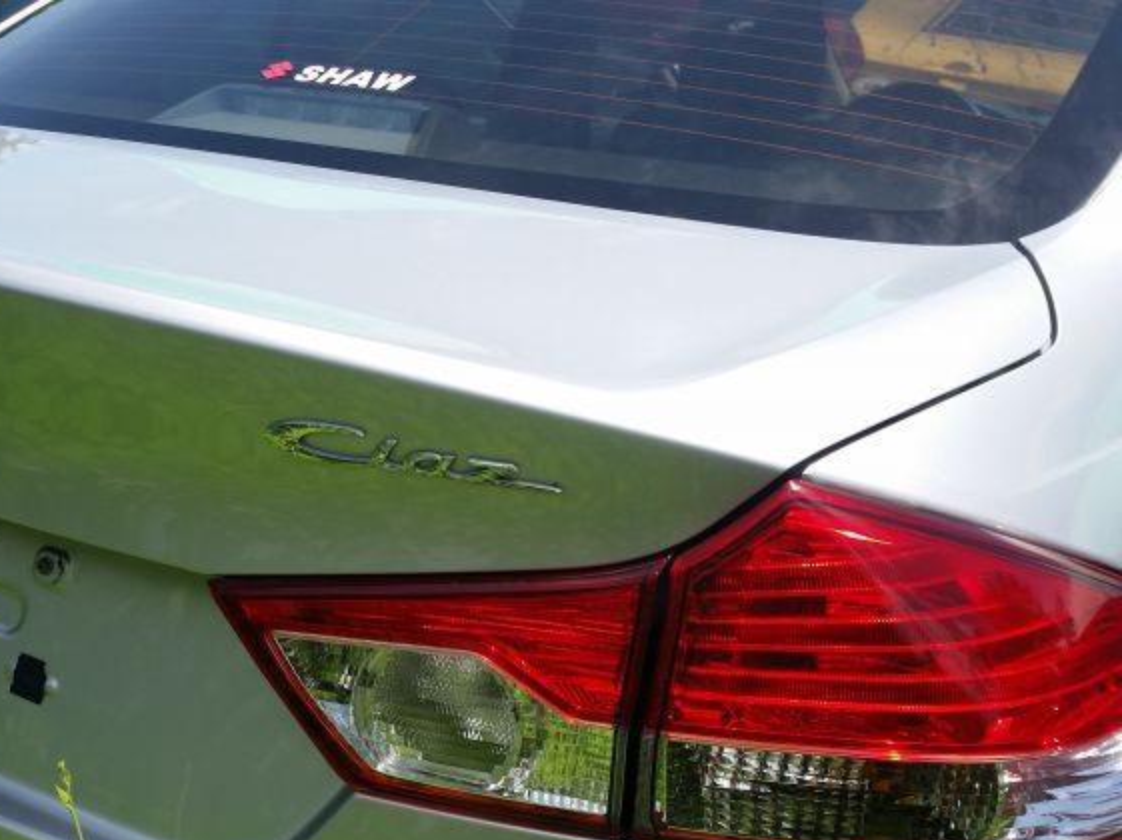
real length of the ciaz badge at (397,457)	0.20 m
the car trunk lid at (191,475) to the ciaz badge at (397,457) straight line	0.17 m
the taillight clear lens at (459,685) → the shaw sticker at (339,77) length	0.80 m
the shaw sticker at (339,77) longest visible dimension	0.14 m
